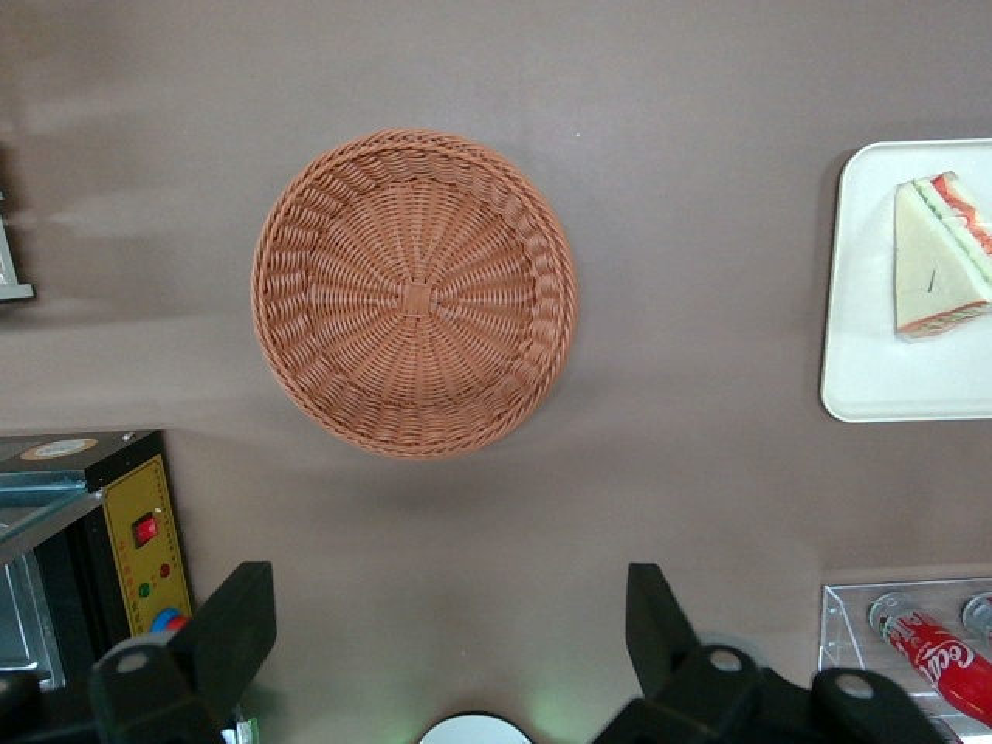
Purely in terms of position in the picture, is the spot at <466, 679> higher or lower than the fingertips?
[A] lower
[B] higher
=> [A] lower
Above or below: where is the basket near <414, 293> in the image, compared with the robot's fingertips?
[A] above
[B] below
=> [A] above
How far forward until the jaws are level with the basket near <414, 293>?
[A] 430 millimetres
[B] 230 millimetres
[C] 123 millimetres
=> [A] 430 millimetres
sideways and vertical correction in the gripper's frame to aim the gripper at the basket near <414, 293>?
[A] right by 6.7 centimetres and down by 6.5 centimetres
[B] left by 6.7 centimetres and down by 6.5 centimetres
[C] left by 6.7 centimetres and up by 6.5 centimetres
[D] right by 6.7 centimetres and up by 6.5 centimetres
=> [C] left by 6.7 centimetres and up by 6.5 centimetres
